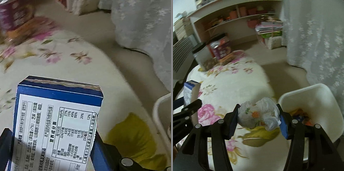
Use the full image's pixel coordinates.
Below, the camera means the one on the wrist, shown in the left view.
Q1. Can you tell me whether the spot at x=120, y=169 or the spot at x=121, y=65 is closer to the camera?
A1. spot at x=120, y=169

Q2. Guess how far the spot at x=161, y=67 is from the lens. In millimetres, please. Digits only.
A2. 635

Q3. The spot at x=154, y=161 closer than the spot at x=99, y=6? Answer yes or no.
A3. yes

